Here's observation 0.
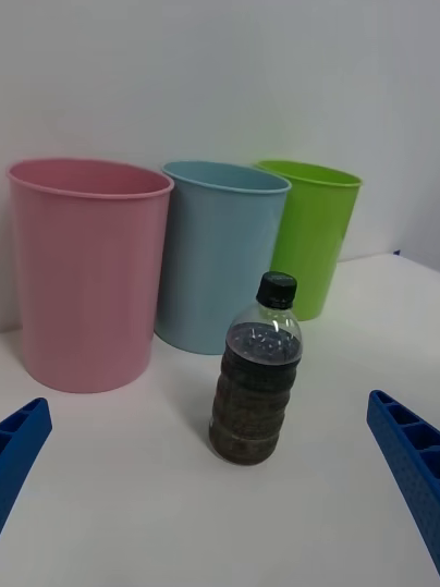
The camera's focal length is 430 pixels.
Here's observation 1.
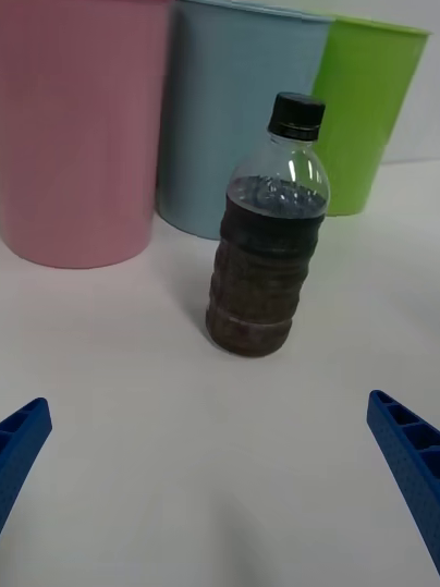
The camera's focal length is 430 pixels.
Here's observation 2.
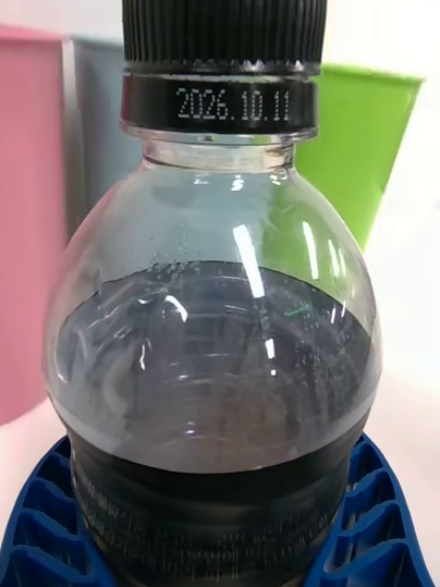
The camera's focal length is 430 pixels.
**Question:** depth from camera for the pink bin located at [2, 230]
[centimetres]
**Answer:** ~21.2 centimeters

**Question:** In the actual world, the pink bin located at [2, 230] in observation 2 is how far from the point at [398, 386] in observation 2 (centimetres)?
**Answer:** ~31.1 centimeters

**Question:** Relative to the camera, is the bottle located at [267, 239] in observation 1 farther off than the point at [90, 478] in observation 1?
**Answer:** yes

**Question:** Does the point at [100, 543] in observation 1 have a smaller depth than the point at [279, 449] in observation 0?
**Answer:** yes

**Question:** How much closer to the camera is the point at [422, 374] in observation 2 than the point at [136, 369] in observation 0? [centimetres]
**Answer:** 11.3 centimeters

